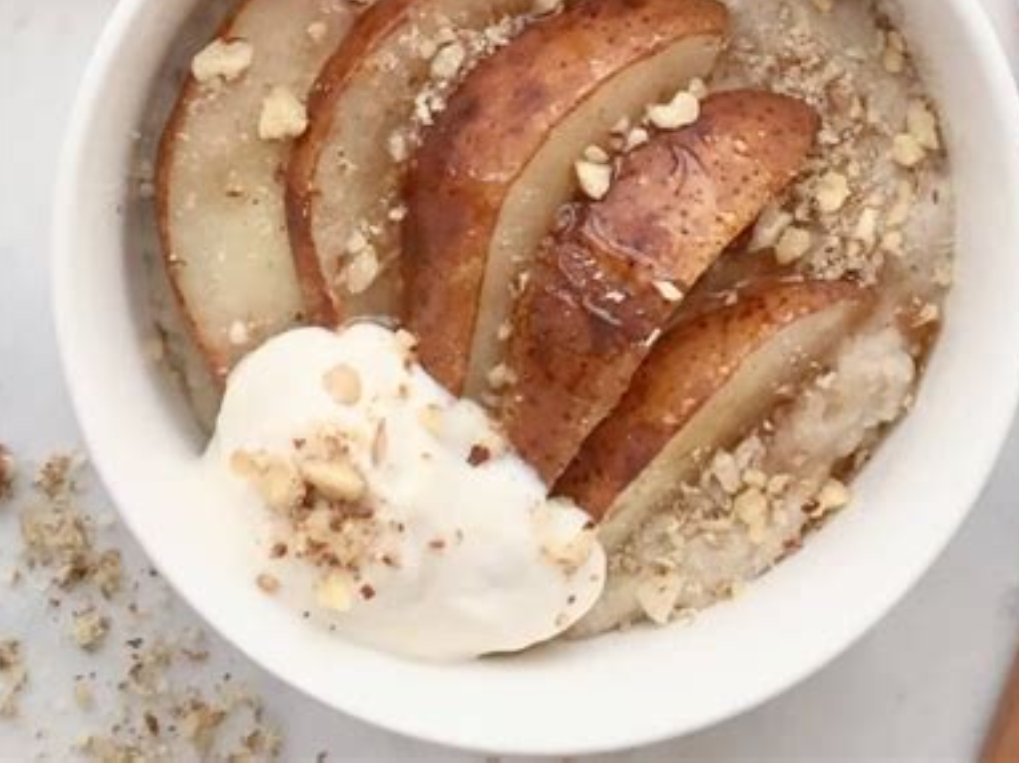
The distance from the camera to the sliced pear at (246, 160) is 53.6 centimeters.
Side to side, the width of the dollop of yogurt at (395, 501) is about 3.9 centimeters.
